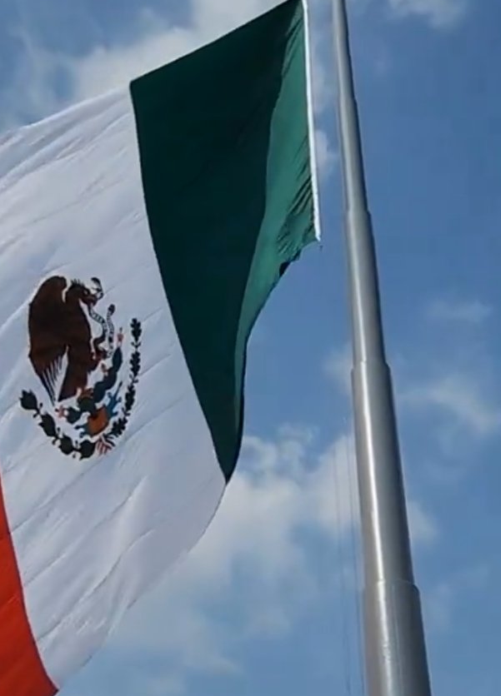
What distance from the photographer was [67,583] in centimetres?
680

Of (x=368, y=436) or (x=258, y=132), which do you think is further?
(x=258, y=132)

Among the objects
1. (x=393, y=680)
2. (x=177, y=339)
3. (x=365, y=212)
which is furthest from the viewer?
(x=177, y=339)

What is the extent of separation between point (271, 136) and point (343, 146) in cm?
204

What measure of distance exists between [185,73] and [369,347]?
3844 millimetres

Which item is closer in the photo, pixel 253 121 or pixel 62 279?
pixel 62 279

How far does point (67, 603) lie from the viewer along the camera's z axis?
22.1 feet

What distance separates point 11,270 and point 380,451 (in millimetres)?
3201

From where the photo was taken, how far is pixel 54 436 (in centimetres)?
714

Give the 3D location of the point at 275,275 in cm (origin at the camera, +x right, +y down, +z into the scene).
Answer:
(19, -55, 843)

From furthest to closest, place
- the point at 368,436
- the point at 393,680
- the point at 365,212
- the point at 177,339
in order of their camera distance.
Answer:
the point at 177,339 → the point at 365,212 → the point at 368,436 → the point at 393,680

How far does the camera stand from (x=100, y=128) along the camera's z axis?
8.47 metres

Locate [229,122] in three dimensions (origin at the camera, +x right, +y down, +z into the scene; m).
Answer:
(-0.17, -1.83, 9.01)

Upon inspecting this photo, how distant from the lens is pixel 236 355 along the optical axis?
8.26m

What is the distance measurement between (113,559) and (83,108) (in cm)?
350

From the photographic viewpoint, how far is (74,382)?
735 cm

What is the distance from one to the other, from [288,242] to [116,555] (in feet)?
9.27

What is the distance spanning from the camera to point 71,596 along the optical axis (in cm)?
678

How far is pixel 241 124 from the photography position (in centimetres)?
906

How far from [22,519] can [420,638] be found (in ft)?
9.66

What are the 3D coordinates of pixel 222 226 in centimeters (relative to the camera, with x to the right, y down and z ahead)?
(-21, -95, 861)

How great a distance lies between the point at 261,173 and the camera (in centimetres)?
888
